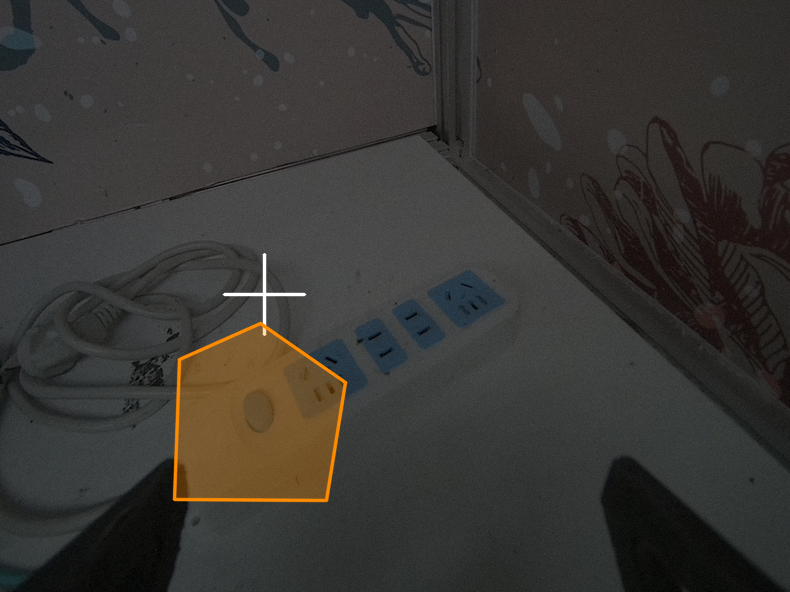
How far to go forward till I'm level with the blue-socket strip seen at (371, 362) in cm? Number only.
10.6
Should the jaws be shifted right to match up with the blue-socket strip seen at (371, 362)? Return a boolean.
False
